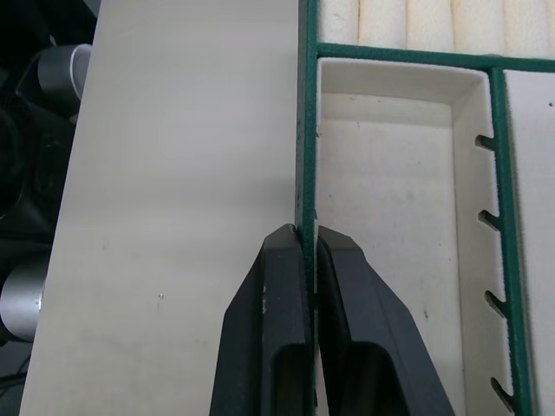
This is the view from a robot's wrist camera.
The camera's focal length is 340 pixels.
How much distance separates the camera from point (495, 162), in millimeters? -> 104 millimeters
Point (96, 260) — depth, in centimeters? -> 21.4 centimeters
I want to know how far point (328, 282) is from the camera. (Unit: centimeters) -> 7.3 centimeters
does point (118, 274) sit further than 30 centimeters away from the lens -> No
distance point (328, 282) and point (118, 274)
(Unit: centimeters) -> 17.9 centimeters
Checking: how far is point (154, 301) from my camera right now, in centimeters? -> 20.9 centimeters
